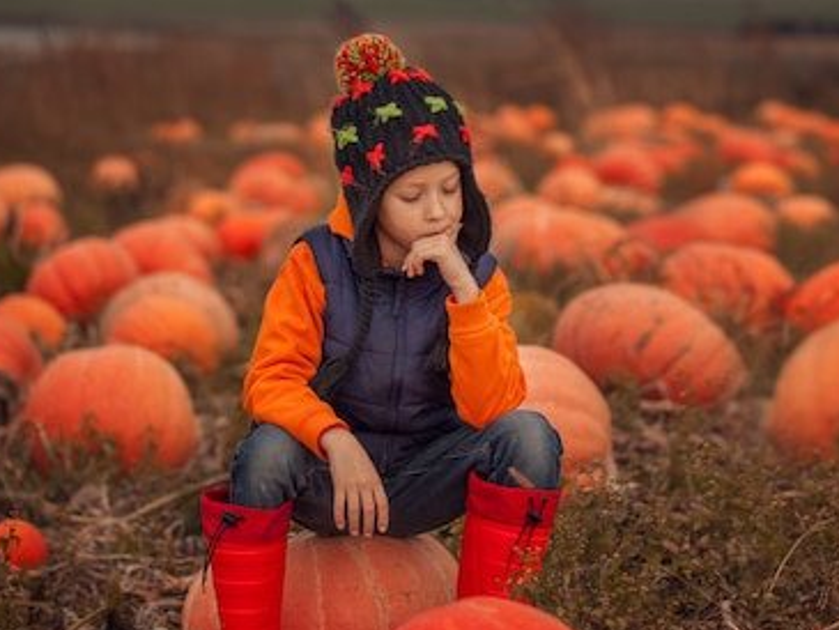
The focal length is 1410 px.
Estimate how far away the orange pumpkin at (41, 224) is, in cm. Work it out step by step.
Edges: (14, 226), (67, 226)
Physical size ≈ 28.7 cm
Size in the image = 67 - 14 = 53 px
Depth = focal length × physical size / size in the image = 1410 × 28.7 / 53 = 763.5 cm
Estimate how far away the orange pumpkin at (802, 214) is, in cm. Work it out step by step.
Edges: (777, 213), (835, 209)
Physical size ≈ 35.4 cm
Size in the image = √((835 - 777)² + (213 - 209)²) = 58 px
Depth = focal length × physical size / size in the image = 1410 × 35.4 / 58 = 860.6 cm
